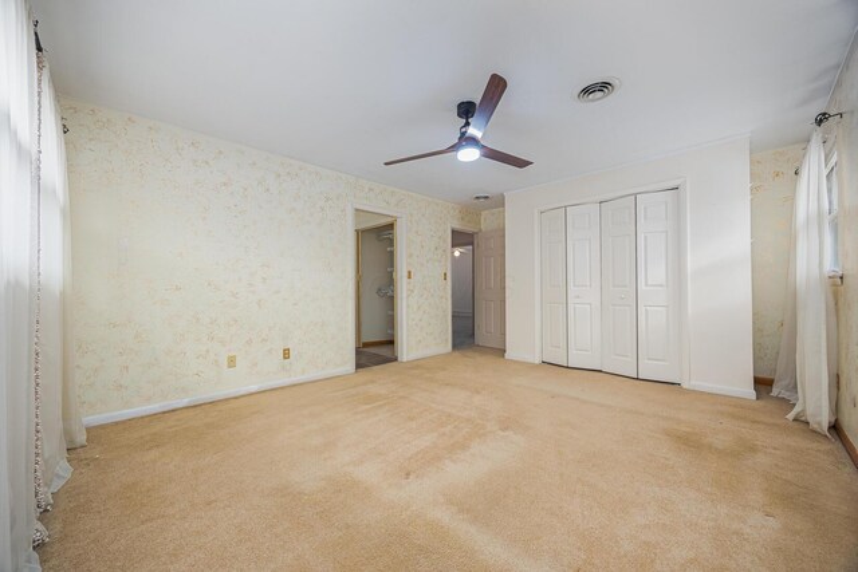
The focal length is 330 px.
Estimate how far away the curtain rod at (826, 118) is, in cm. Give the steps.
Edge pixels: (814, 124), (843, 112)
Physical size ≈ 21.7 cm
Size in the image = sqrt((843 - 814)^2 + (124 - 112)^2) = 31 px
Distance from the camera = focal length * physical size / size in the image = 330 * 21.7 / 31 = 231.0 cm
